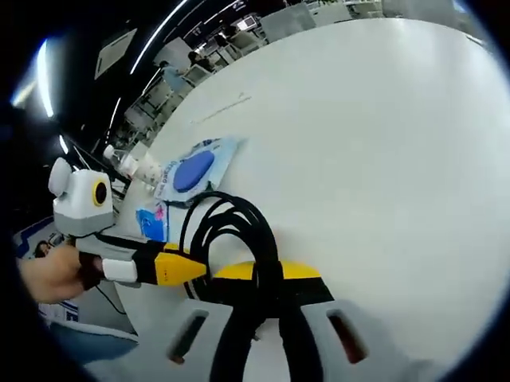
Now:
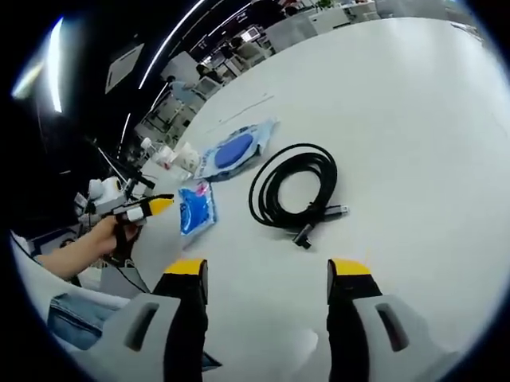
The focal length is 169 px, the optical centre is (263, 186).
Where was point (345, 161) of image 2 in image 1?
[318, 231]
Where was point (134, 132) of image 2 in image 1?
[123, 117]
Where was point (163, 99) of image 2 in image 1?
[155, 85]
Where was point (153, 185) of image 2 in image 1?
[130, 181]
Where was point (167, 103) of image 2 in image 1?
[158, 88]
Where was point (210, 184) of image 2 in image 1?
[168, 207]
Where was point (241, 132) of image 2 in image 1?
[205, 145]
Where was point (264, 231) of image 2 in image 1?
hidden
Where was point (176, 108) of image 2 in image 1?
[166, 94]
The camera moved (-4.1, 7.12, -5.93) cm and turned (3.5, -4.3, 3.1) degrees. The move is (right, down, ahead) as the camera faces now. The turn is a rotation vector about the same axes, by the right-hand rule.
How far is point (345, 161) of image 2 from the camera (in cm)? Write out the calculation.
Match in image 1: (318, 231)
Lens distortion: too large to triangulate
Depth by eye: about 18.1 cm
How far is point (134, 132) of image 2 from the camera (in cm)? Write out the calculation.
Match in image 1: (123, 117)
Lens distortion: too large to triangulate
Depth by eye: about 414.6 cm
